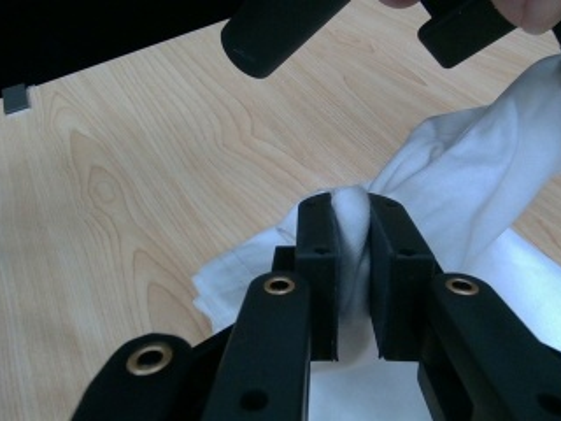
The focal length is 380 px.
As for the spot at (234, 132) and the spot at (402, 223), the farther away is the spot at (234, 132).
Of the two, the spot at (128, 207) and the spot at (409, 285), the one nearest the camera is the spot at (409, 285).
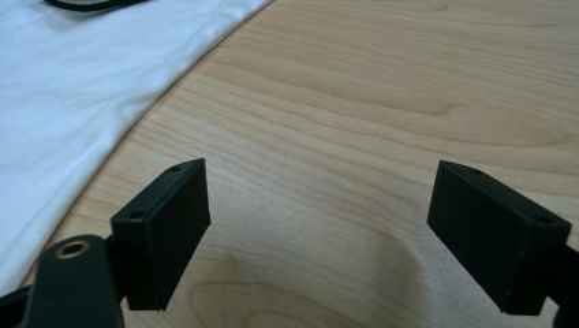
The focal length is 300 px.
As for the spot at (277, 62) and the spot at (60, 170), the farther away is the spot at (277, 62).
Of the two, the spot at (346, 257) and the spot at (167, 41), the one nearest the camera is the spot at (346, 257).
